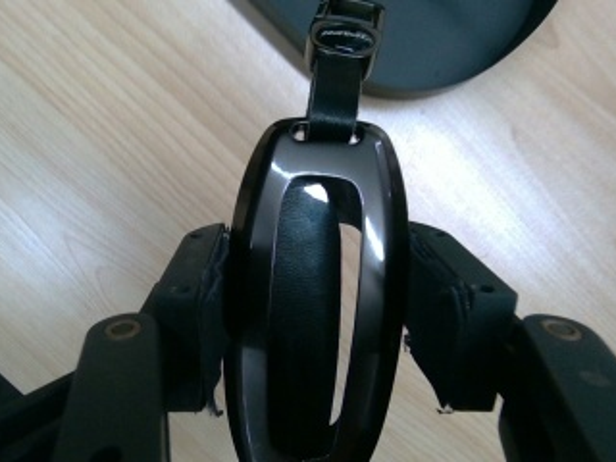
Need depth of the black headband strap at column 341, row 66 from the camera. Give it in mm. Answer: 88
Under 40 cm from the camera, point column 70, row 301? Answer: Yes
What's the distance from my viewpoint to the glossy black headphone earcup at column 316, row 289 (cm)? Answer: 9.1
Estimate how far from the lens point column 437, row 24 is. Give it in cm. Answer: 24.5
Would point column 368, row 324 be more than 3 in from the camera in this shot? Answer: Yes
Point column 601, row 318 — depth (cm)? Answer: 26.7
